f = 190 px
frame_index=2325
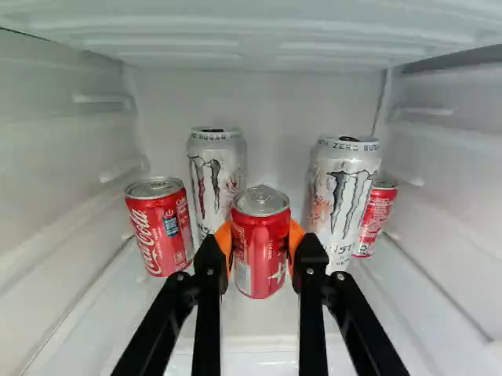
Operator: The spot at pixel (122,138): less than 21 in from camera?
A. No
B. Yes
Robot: B. Yes
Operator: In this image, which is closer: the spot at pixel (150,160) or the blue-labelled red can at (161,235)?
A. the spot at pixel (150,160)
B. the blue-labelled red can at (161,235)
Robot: B. the blue-labelled red can at (161,235)
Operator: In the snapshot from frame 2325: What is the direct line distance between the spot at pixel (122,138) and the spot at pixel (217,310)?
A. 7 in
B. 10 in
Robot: B. 10 in
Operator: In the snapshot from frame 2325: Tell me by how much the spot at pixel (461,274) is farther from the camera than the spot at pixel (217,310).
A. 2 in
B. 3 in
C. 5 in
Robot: B. 3 in
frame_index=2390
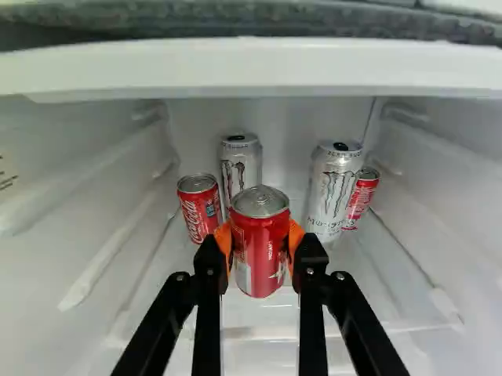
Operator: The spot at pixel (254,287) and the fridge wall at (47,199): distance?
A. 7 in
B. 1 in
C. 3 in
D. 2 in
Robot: A. 7 in
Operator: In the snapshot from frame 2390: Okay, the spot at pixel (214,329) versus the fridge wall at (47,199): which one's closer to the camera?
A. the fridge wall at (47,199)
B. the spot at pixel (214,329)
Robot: B. the spot at pixel (214,329)
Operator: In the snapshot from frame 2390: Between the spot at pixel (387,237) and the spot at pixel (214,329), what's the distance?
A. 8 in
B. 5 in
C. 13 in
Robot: C. 13 in
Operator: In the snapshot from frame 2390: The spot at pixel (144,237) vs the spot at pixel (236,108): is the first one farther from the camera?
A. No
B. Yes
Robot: A. No
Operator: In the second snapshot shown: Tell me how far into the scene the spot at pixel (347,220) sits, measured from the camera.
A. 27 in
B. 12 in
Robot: B. 12 in
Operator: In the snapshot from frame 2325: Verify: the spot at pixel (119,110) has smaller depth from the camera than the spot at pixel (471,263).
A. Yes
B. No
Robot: B. No
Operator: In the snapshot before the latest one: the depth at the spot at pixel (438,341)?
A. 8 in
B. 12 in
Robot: A. 8 in
